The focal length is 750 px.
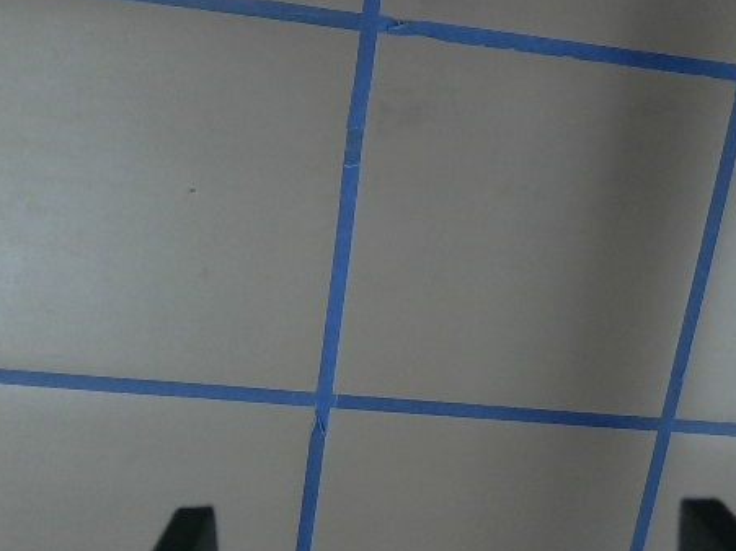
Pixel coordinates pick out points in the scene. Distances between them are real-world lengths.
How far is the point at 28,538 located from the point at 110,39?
32.9cm

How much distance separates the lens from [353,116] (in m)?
0.45

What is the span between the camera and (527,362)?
505mm

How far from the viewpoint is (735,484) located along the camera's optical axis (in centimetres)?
54.4

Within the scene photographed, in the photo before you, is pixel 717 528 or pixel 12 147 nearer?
pixel 717 528

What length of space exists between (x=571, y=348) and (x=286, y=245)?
7.96 inches

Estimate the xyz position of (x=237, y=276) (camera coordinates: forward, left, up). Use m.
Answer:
(0.474, 0.081, 0.000)

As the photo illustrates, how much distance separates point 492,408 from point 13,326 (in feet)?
1.02

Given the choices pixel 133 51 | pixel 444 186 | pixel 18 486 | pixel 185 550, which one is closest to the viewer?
pixel 185 550

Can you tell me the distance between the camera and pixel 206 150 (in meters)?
0.45

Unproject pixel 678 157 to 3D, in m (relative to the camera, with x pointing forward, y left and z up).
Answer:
(0.474, -0.199, 0.076)

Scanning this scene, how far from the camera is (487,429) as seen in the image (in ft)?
1.69

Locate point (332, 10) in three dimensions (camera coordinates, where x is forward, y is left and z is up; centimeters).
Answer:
(43.4, 2.1, 15.5)

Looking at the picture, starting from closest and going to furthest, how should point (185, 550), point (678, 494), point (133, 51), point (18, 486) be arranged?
point (185, 550) → point (133, 51) → point (18, 486) → point (678, 494)

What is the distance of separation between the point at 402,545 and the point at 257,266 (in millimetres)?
225

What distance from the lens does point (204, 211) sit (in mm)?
461

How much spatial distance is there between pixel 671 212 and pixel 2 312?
426 millimetres

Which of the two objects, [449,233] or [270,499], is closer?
[449,233]

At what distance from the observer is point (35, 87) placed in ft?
1.43

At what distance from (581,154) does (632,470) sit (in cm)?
23.0

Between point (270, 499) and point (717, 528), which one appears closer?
point (717, 528)

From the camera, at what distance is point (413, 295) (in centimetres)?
48.6

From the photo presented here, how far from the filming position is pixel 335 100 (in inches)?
17.67
